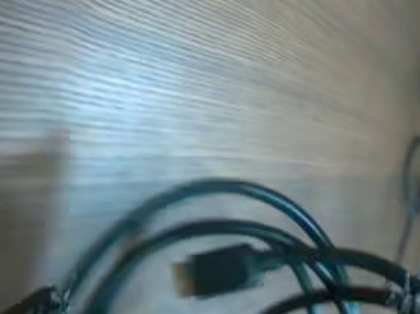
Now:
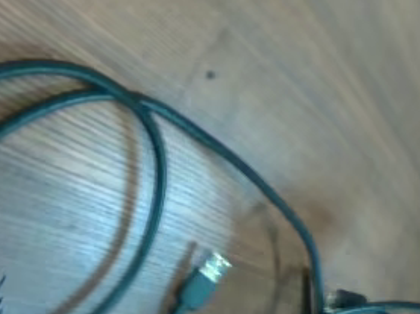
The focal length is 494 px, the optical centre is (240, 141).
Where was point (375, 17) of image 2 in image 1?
out of view
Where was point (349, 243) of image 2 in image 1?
[311, 105]
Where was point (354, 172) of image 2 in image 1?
[297, 15]
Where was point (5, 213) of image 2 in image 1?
out of view
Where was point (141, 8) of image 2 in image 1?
out of view
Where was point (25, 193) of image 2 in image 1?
out of view
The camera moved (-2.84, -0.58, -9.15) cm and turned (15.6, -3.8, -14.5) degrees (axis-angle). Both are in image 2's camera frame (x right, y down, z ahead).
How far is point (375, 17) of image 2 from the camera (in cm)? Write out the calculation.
Match in image 1: out of view, so can't triangulate
Estimated depth ≈ 35.4 cm
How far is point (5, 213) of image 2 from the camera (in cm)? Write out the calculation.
Match in image 1: out of view, so can't triangulate
Estimated depth ≈ 18.2 cm
